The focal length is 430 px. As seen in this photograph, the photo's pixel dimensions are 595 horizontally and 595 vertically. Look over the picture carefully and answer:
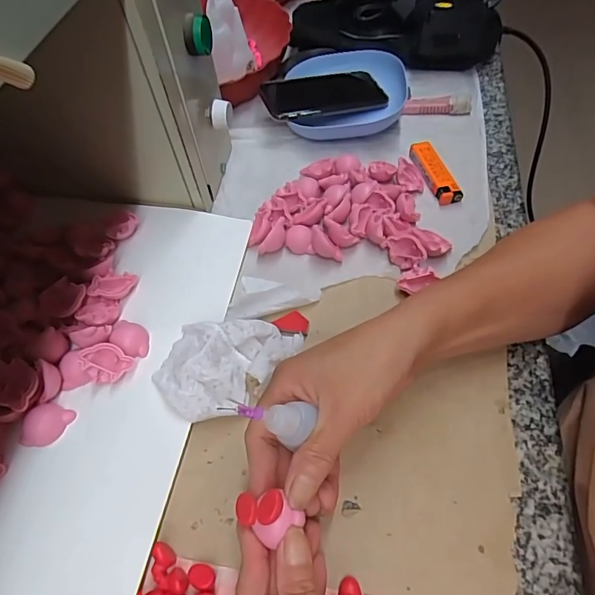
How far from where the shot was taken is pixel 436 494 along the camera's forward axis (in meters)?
0.285

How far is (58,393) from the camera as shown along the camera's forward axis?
0.315 m

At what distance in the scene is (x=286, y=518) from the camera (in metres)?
0.230

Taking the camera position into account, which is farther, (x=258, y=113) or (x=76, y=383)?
(x=258, y=113)

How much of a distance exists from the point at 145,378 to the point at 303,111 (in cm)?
31.5

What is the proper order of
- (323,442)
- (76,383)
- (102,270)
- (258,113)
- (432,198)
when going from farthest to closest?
1. (258,113)
2. (432,198)
3. (102,270)
4. (76,383)
5. (323,442)

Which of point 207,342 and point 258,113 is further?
point 258,113

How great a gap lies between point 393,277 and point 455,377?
0.325 ft

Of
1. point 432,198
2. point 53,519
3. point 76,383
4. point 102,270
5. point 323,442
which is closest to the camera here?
point 323,442

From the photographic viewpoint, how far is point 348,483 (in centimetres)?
29.1

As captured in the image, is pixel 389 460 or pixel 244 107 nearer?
pixel 389 460

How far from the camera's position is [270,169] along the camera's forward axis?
1.548 feet

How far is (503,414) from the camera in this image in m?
0.311

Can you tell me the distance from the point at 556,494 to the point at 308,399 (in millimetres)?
177

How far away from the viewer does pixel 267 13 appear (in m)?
0.577

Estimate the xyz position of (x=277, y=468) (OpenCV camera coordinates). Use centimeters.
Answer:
(-1.2, 10.1, 25.4)

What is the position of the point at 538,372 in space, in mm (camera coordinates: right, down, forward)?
(182, 57, 326)

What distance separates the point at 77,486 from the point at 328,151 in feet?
1.271

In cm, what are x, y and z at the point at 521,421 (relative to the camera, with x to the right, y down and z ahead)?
(16.0, 8.8, 30.8)

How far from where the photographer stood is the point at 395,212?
0.398m

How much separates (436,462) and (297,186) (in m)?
0.270

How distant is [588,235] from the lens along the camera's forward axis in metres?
0.300

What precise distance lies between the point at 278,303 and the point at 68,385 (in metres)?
0.169
